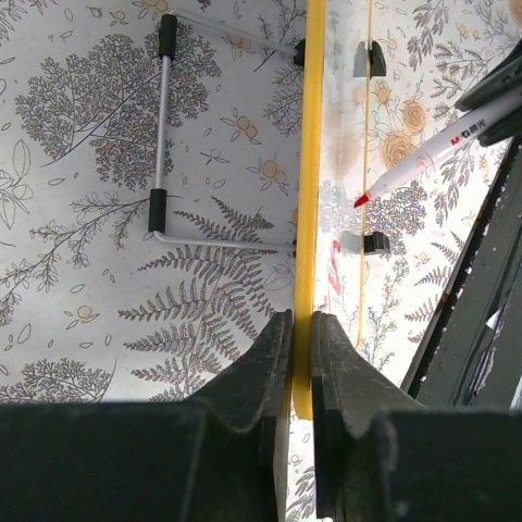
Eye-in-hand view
(1) Is the gripper more to the left than the marker near (483, 116) is?
Solution: yep
(2) How much farther forward along the approach axis is the marker near (483, 116) than the fingertips? No need to be exact.
Solution: 8 cm
